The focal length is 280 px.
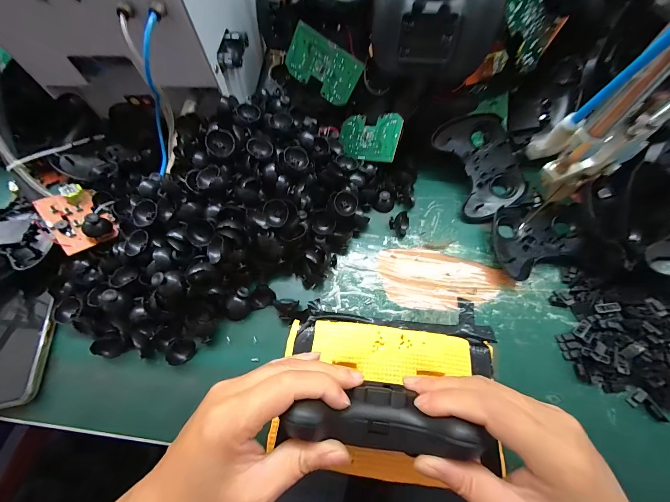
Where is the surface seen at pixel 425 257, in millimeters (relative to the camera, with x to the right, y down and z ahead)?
(105, 8, 327)

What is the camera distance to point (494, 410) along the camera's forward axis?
150 millimetres

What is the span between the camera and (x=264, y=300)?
30.0cm

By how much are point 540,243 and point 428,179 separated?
0.15 meters

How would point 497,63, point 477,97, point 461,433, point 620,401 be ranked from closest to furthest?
point 461,433
point 620,401
point 497,63
point 477,97

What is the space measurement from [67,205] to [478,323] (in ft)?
1.57

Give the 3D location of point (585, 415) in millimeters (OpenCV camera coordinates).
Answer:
(226, 149, 257)

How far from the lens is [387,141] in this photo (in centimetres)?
33.3

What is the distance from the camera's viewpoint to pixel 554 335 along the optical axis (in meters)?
0.29

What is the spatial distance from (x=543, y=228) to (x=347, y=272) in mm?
235

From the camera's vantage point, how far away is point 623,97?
0.13 m

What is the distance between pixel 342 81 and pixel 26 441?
42.77 inches

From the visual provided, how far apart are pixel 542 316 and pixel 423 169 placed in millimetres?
211

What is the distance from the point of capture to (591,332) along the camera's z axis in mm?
280

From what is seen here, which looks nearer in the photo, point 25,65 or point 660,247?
point 660,247

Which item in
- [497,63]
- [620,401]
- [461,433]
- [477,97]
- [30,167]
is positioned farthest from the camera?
[30,167]

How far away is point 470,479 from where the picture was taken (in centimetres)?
15.8

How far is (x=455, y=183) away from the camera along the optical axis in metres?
0.36

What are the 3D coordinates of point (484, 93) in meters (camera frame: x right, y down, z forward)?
(0.184, -0.195, 0.351)

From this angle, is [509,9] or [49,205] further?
[49,205]

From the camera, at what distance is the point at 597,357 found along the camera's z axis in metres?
0.26

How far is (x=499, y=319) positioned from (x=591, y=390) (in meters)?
0.10

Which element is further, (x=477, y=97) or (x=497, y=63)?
(x=477, y=97)
